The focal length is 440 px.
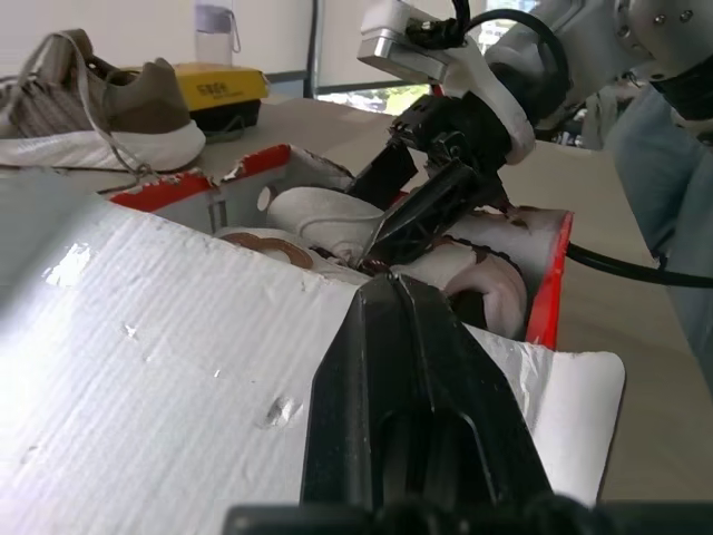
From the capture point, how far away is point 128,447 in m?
0.119

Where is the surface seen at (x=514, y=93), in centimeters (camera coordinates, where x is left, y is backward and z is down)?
(-8.4, -22.7, -9.3)

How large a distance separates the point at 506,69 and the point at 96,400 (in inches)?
9.28

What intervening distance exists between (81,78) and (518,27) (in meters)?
0.364

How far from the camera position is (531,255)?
0.231m

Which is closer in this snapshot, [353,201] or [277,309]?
[277,309]

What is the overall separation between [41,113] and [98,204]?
0.294m

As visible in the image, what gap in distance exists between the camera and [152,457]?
0.117 m

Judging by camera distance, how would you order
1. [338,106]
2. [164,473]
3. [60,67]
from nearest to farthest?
[164,473], [60,67], [338,106]

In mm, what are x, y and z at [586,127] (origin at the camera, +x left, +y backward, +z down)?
(-538, -1003, -333)

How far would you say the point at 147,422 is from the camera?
123mm

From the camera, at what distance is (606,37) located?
22.2 cm

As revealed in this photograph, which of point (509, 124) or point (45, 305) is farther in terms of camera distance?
point (509, 124)

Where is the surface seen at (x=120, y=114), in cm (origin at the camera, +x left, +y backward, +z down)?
(21.3, -39.5, -14.3)

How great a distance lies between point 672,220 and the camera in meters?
0.848

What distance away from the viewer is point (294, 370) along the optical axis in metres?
0.127

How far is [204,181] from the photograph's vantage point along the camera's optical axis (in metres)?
0.232

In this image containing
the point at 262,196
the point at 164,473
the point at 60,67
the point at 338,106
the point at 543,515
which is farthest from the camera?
the point at 338,106

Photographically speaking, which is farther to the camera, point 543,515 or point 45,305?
point 45,305

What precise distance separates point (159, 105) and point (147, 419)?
372 millimetres

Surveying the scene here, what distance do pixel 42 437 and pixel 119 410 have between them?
0.075 ft

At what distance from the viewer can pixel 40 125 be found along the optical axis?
0.385 meters

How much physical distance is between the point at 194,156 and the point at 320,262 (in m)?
0.306
